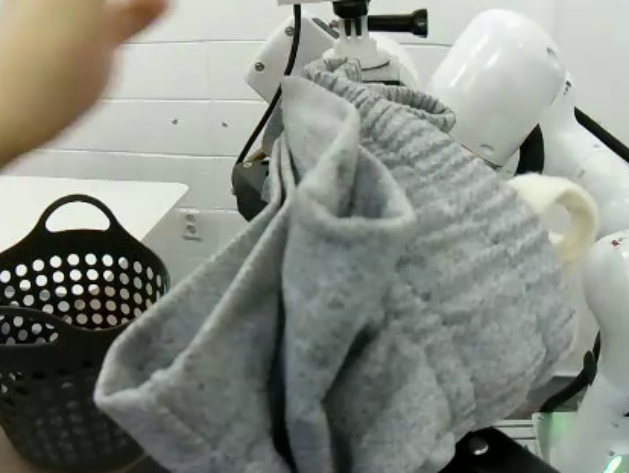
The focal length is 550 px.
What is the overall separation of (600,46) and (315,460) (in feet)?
6.155

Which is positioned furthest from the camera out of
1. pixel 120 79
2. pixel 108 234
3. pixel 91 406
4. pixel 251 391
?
pixel 120 79

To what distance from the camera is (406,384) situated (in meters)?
0.087

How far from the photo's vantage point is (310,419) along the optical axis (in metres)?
0.084

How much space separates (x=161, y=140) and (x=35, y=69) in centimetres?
162.2

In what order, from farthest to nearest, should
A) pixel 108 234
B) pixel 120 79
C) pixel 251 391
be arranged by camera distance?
pixel 120 79
pixel 108 234
pixel 251 391

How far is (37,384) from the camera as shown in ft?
1.435

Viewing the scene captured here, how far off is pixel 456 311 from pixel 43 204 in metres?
1.330

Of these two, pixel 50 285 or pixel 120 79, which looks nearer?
pixel 50 285

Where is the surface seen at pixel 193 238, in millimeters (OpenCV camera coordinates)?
(-427, 8, 1918)

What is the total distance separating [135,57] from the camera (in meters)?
1.683

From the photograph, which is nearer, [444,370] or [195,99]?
[444,370]

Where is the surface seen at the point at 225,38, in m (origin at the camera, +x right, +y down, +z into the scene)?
(-0.274, -0.626, 1.648)

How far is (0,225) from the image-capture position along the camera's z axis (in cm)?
110.4

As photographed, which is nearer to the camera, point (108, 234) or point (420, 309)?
point (420, 309)

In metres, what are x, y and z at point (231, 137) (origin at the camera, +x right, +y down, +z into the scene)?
(-0.269, -0.324, 1.767)

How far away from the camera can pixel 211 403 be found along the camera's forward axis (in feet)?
0.260

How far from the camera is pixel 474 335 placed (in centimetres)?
9.3

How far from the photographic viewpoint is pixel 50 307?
626mm

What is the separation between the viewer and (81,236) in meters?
0.620

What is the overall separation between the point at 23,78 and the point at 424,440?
23.5cm

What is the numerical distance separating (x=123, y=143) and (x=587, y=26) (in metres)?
1.615
